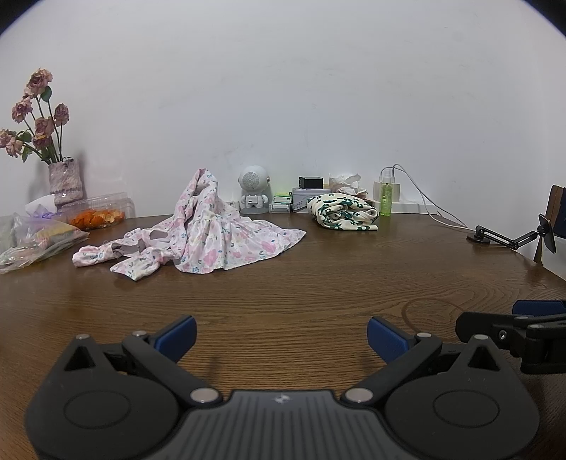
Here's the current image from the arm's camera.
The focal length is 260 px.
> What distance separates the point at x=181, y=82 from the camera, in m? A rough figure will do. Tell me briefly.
The point at x=181, y=82 has a depth from the camera of 0.63 m.
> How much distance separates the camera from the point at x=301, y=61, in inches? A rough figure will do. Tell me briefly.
The point at x=301, y=61 lies at roughly 24 in from the camera.
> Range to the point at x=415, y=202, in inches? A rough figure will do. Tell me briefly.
Measured from the camera, the point at x=415, y=202 is 28 in away.
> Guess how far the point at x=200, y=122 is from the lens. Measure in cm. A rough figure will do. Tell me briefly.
The estimated depth of the point at x=200, y=122 from the camera is 68 cm.
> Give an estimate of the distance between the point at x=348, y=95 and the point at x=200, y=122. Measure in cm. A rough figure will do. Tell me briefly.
Taking depth into account, the point at x=348, y=95 and the point at x=200, y=122 are 45 cm apart.
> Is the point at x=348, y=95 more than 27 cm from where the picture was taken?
Yes
